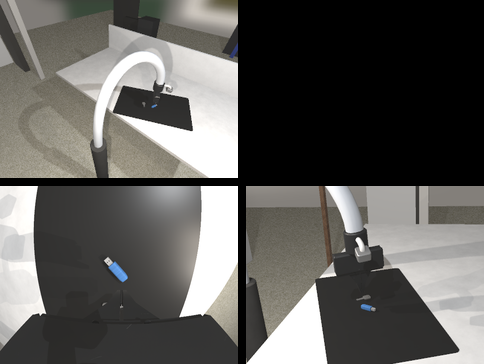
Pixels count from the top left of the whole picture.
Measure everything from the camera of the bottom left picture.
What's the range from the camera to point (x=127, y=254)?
Close to 17.8 cm.

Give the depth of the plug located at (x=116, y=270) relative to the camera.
Somewhere near 17.4 cm.

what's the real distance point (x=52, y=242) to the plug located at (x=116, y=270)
That's roughly 12.5 cm.

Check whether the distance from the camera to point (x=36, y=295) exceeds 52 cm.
no

